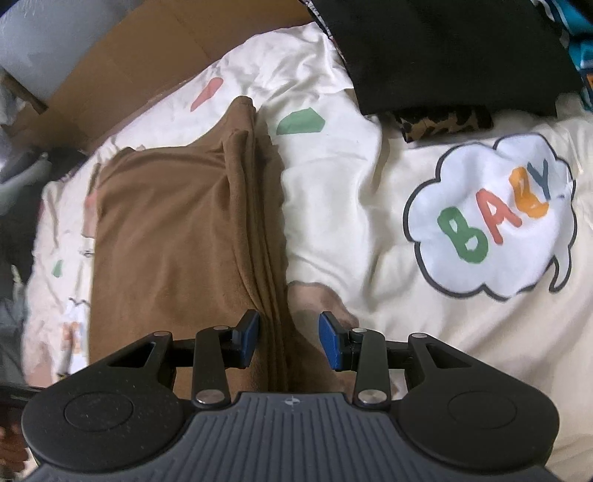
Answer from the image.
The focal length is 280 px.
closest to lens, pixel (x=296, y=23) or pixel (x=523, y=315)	Pixel (x=523, y=315)
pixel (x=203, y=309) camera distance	206 mm
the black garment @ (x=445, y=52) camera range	143 mm
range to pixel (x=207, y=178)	263 mm
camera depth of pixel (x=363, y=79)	189 mm
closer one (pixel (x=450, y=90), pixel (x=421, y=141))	Pixel (x=450, y=90)
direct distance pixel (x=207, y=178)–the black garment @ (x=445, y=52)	248 mm
